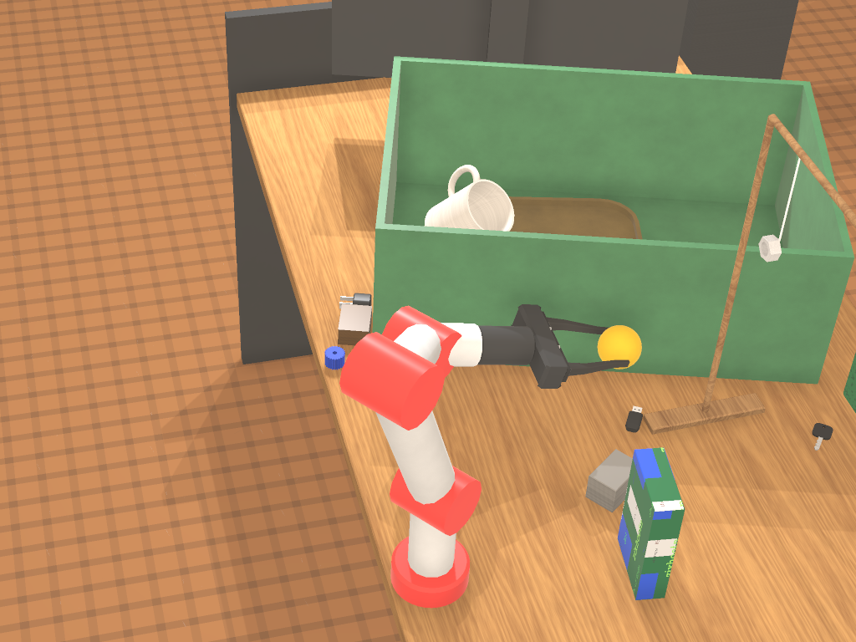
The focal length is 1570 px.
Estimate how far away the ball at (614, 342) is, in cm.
199.8
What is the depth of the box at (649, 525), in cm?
187.2
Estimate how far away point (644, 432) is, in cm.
202.8
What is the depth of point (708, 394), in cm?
202.2
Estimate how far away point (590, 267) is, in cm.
199.3
